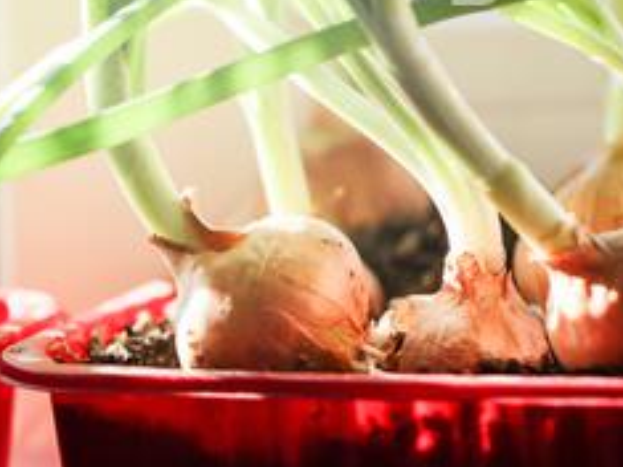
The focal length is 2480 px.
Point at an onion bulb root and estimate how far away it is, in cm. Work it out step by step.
Location: (271, 298)
Opposite edges: (178, 290), (369, 306)
Span in the image = sqrt((369 - 178)**2 + (306 - 290)**2) = 192 px
Actual span ~ 5.4 cm
Depth = focal length * actual span / span in the image = 2480 * 5.4 / 192 = 69.8 cm
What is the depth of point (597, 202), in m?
0.776
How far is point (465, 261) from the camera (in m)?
0.724
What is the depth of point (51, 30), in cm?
88.1
